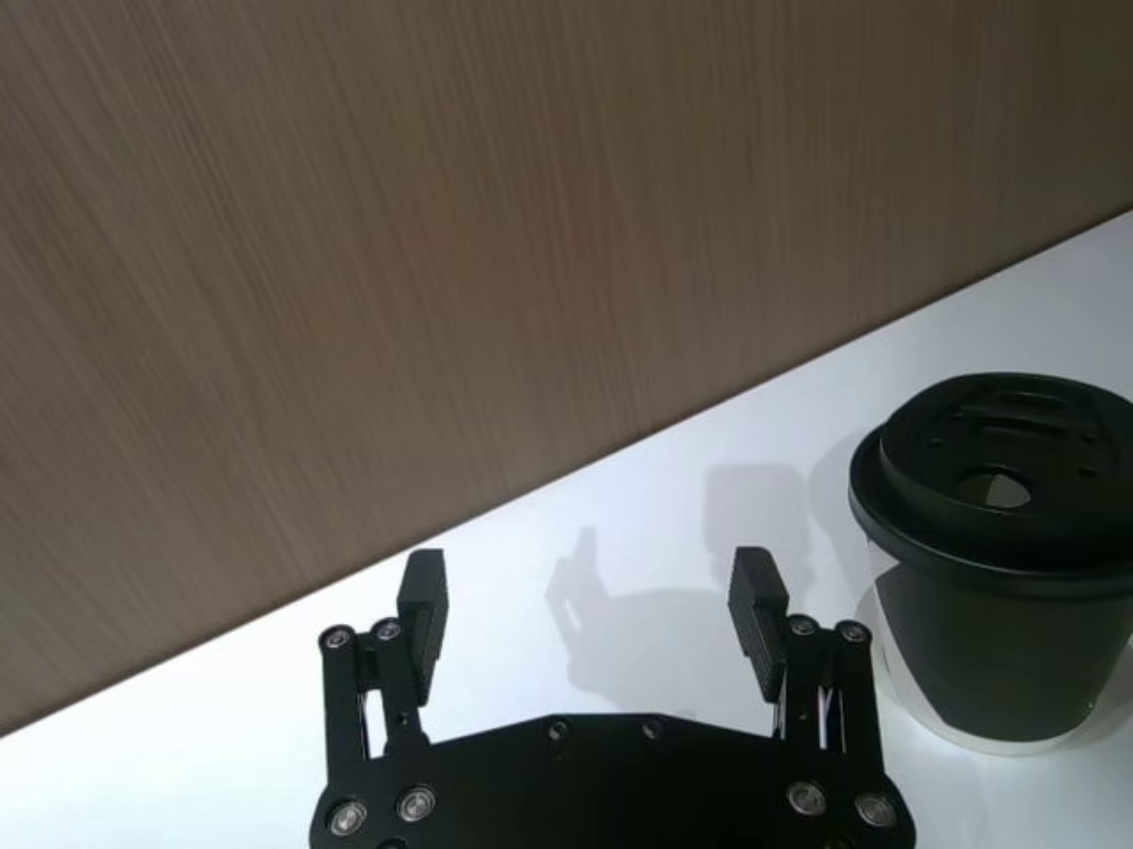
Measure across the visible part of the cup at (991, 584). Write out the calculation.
Physical size ~ 12.6 cm
Opposite edges: (991, 374), (991, 752)
Apparent size = 752 - 374 = 378 px
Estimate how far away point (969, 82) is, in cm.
47.1
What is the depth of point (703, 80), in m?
0.381
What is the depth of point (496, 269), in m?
0.367
